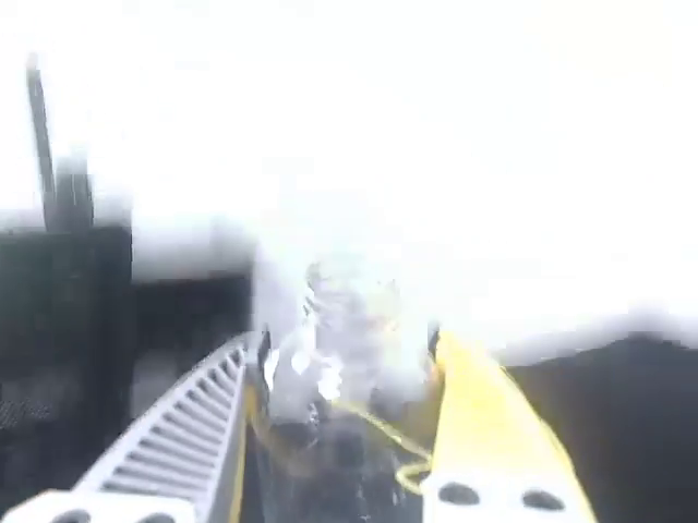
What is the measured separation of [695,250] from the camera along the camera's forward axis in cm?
55.1

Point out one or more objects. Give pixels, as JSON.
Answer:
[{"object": "bottle", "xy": [344, 311]}]
